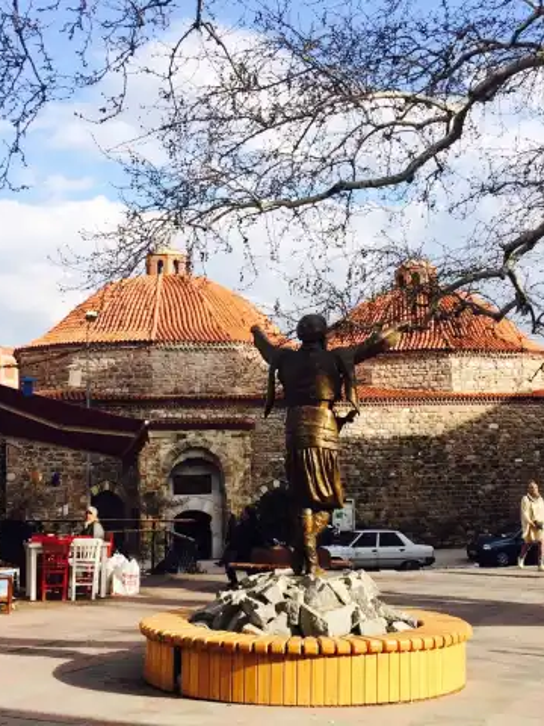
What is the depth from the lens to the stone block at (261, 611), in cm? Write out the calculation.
Edges: (242, 603), (276, 617)
Physical span across the line of sight ~ 23.4 cm
Apparent span = sqrt((276 - 242)**2 + (617 - 603)**2) = 37 px
Focal length ~ 1060 px
Distance from the camera = focal length * physical span / apparent span = 1060 * 23.4 / 37 = 670.4 cm
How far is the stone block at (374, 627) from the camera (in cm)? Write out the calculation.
Edges: (357, 629), (387, 624)
Physical span across the line of sight ~ 19.3 cm
Apparent span = sqrt((387 - 357)**2 + (629 - 624)**2) = 30 px
Distance from the camera = focal length * physical span / apparent span = 1060 * 19.3 / 30 = 681.9 cm
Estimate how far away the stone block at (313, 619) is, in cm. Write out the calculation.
Edges: (308, 605), (308, 636)
Physical span across the line of sight ~ 19.4 cm
Apparent span = 636 - 605 = 31 px
Distance from the camera = focal length * physical span / apparent span = 1060 * 19.4 / 31 = 663.4 cm
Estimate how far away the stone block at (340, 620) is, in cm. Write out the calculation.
Edges: (322, 617), (352, 617)
Physical span across the line of sight ~ 19.3 cm
Apparent span = 352 - 322 = 30 px
Distance from the camera = focal length * physical span / apparent span = 1060 * 19.3 / 30 = 681.9 cm
